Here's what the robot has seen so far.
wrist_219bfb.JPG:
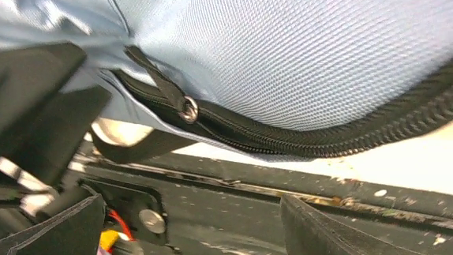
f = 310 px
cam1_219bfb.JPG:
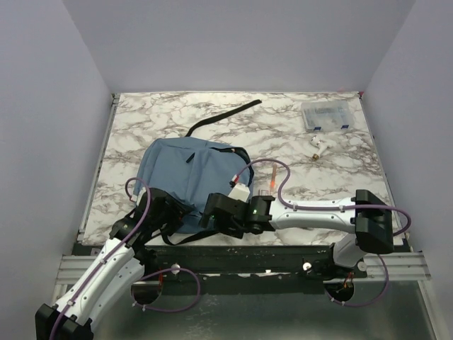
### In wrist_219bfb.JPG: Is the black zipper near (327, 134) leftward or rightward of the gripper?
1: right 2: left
1

